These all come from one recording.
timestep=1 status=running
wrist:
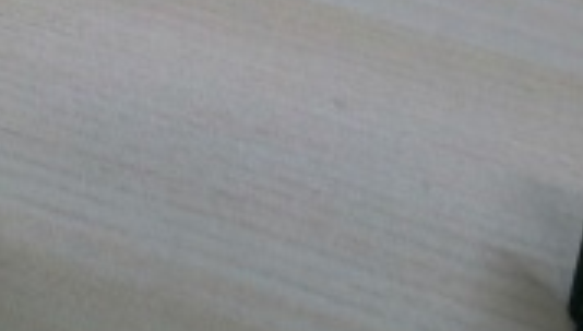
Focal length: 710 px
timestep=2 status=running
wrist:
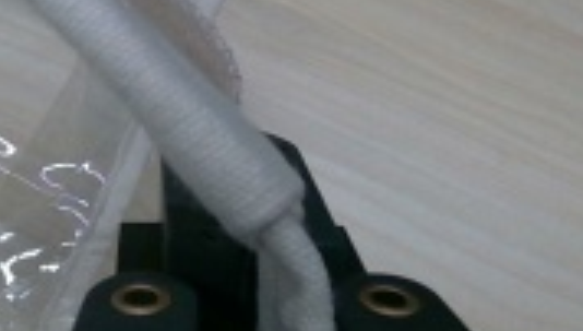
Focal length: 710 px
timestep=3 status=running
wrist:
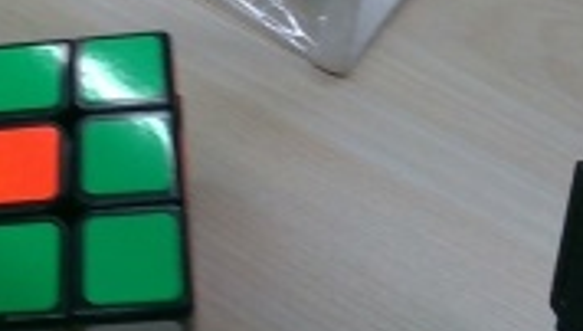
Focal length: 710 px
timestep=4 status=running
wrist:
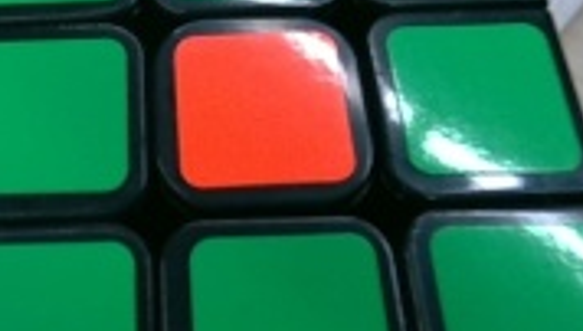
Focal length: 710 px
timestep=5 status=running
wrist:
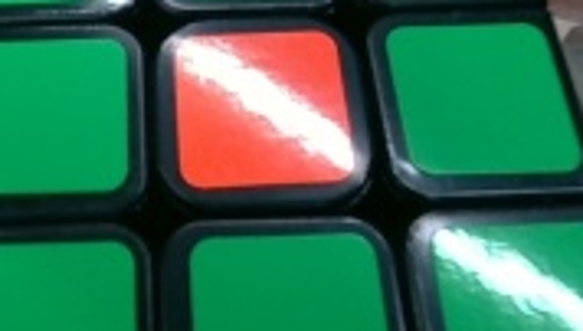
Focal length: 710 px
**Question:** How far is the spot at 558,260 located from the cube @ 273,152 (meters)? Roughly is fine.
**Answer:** 0.03

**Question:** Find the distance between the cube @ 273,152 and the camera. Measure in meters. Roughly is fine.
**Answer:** 0.07

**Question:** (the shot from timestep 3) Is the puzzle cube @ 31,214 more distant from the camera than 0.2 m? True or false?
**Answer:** False

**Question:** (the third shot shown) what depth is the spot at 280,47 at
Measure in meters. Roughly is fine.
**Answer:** 0.21

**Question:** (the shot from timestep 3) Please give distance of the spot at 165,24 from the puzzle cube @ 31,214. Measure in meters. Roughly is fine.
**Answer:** 0.11

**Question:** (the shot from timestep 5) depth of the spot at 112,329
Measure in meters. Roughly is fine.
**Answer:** 0.06

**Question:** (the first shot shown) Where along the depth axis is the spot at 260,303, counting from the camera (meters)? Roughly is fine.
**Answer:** 0.10

